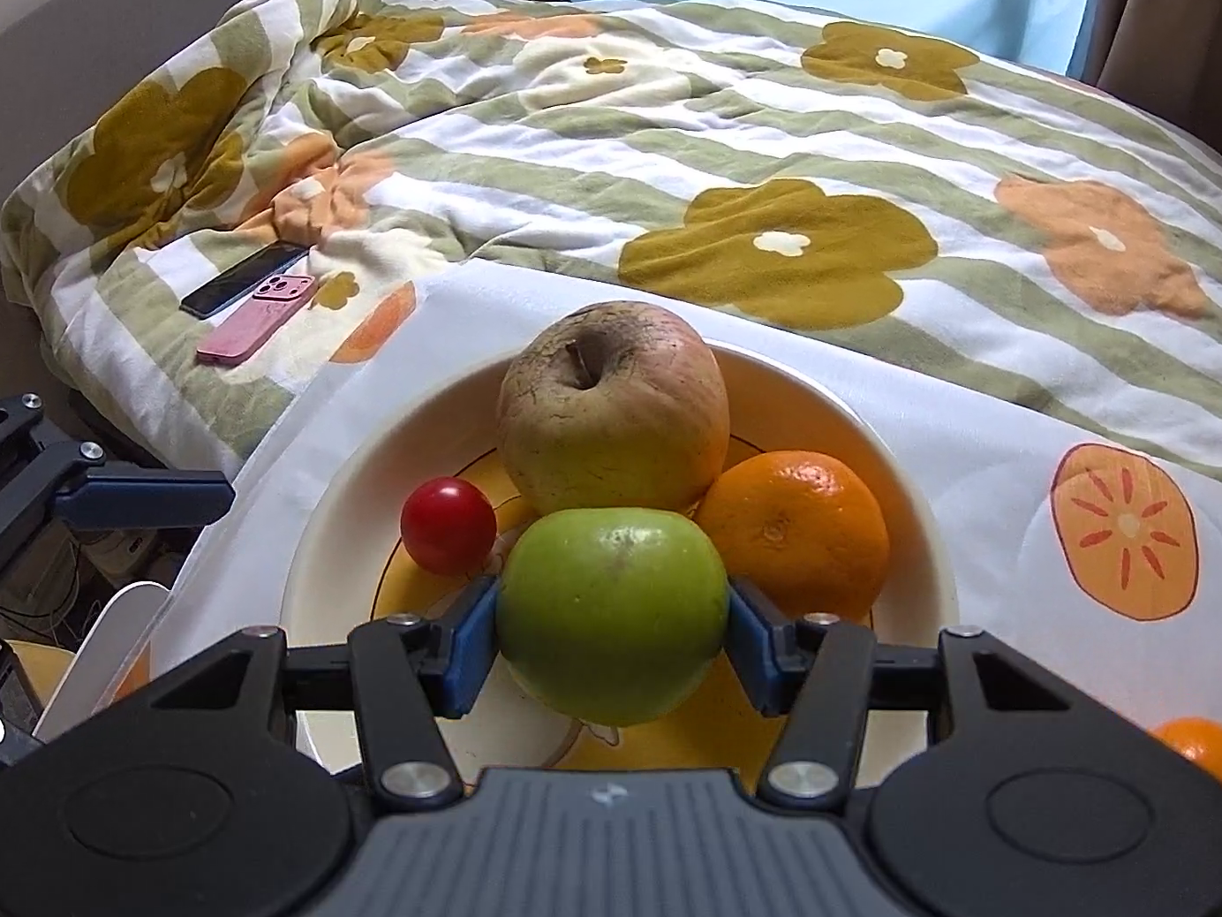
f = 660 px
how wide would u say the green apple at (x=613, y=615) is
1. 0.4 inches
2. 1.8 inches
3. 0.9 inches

2

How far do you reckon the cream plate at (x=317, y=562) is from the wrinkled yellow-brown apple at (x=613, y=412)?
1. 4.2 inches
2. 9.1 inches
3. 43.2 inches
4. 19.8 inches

1

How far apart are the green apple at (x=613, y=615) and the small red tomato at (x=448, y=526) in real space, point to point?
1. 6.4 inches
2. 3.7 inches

2

